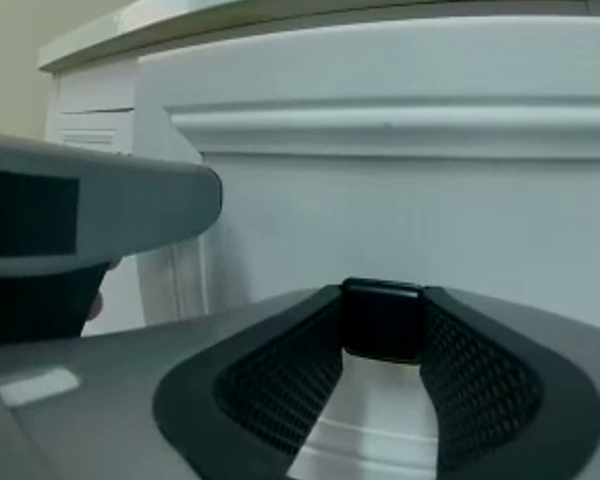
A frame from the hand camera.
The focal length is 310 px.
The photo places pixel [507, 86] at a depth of 0.082 meters.
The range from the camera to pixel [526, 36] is 0.073 meters.
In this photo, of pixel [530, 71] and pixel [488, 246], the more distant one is pixel [488, 246].
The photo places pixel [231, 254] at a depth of 0.153 meters.
